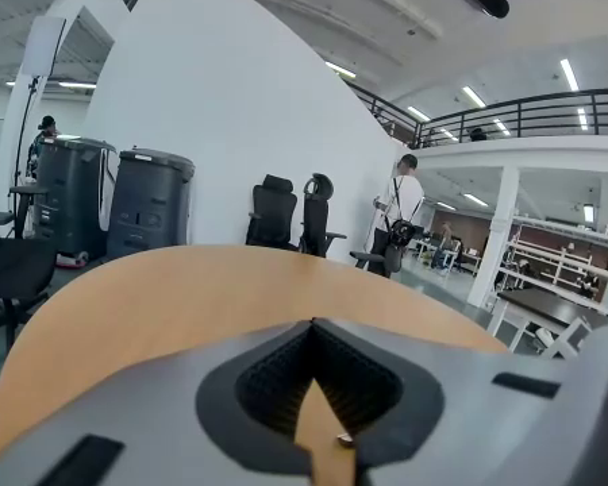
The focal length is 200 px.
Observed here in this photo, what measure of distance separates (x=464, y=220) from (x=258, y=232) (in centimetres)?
886.7

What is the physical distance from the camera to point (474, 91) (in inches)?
166.66

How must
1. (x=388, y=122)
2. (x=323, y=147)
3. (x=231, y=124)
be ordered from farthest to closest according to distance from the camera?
(x=388, y=122) → (x=323, y=147) → (x=231, y=124)

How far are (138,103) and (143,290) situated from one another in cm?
250.9

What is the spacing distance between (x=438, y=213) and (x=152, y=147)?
390.36 inches

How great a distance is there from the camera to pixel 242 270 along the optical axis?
550mm

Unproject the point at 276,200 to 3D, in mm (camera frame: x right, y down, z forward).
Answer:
(-308, -466, 2196)

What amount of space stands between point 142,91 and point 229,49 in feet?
3.566

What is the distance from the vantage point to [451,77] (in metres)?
3.765

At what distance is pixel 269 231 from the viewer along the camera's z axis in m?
2.181

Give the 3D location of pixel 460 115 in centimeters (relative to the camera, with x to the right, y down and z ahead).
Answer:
(376.4, -299.2, 353.7)

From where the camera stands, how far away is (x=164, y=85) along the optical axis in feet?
5.206

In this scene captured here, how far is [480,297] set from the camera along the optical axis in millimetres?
2820

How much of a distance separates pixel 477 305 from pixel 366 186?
2869 mm

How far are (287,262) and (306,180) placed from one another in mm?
1923

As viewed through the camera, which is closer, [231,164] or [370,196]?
[231,164]

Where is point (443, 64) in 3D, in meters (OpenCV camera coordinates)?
(3.980, -5.006, 3.719)

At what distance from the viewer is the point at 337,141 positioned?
243.9 centimetres

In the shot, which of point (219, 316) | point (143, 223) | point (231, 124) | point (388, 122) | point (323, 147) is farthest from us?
point (388, 122)

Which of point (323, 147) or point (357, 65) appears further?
point (357, 65)

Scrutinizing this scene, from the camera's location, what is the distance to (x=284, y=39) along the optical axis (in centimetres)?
180.1

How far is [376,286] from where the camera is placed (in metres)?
0.660

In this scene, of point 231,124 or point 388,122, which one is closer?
point 231,124
